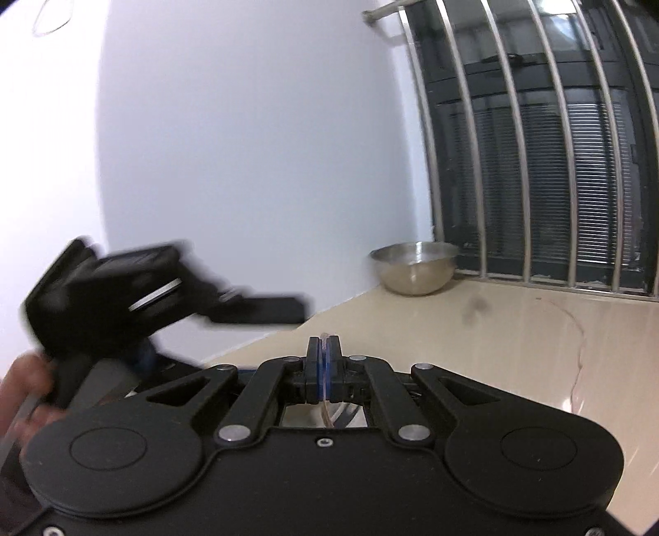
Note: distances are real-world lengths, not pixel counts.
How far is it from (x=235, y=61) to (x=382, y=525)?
67.5 cm

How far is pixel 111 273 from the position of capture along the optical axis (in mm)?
130

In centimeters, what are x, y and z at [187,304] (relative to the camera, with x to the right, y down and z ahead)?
(-7.2, 1.8, 14.9)

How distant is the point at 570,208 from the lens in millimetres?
565

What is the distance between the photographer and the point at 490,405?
6.0 cm

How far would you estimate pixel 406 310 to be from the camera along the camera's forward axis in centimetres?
65.9

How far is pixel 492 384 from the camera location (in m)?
0.35

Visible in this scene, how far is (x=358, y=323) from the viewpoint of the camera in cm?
62.7

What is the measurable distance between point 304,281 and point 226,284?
0.19 meters

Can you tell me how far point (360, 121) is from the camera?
75.3 cm

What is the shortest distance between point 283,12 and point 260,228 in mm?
546

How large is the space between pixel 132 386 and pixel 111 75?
49.3 cm

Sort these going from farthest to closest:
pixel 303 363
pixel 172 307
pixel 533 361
pixel 533 361 → pixel 172 307 → pixel 303 363

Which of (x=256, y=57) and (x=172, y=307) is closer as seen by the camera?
(x=172, y=307)

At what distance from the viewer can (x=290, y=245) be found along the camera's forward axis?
0.65m

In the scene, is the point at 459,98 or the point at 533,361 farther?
the point at 459,98

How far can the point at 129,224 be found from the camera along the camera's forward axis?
1.372 ft

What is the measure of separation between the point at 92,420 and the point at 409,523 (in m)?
0.07

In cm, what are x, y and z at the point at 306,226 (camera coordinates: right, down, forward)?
(-3.9, -9.6, 67.0)

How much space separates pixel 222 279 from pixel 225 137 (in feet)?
0.88

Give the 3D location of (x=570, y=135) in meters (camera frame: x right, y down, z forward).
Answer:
(0.573, -0.314, 0.486)

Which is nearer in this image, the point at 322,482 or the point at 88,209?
the point at 322,482

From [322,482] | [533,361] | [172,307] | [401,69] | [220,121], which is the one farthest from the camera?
[401,69]
